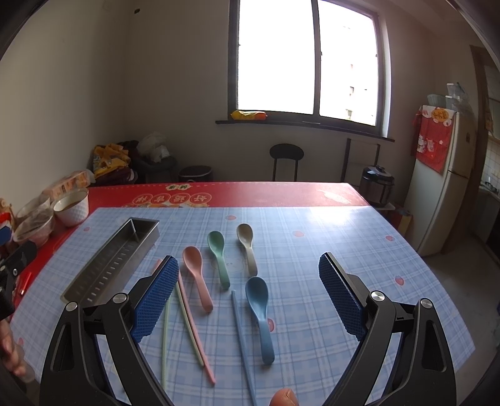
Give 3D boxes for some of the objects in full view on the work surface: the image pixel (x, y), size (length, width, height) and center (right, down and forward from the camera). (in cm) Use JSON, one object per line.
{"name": "blue spoon", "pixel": [257, 289], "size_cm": [14.2, 3.2, 2.0], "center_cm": [1.6, 17.0, 24.6]}
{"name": "pink spoon", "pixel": [192, 256], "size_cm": [14.3, 3.5, 2.0], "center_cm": [-8.9, 13.0, 31.9]}
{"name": "green spoon", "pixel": [215, 239], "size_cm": [14.4, 3.2, 1.9], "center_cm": [-5.6, 10.7, 36.6]}

